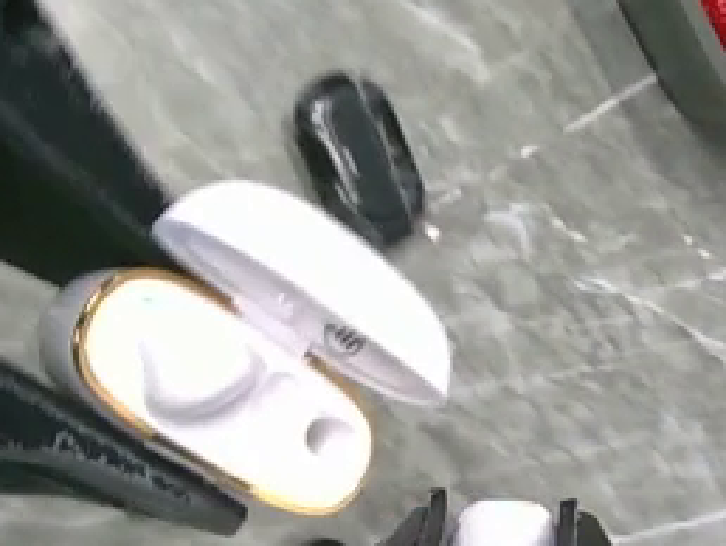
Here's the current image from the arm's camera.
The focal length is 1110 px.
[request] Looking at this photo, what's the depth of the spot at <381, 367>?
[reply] Close to 180 mm.
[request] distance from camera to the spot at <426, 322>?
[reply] Maybe 173 mm.
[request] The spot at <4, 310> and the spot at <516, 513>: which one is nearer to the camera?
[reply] The spot at <516, 513>.
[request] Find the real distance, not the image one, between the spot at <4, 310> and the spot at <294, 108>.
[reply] It comes to 128 mm.
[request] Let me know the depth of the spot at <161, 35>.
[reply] 429 mm or so.
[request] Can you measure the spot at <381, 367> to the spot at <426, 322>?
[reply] About 13 mm, straight-line.
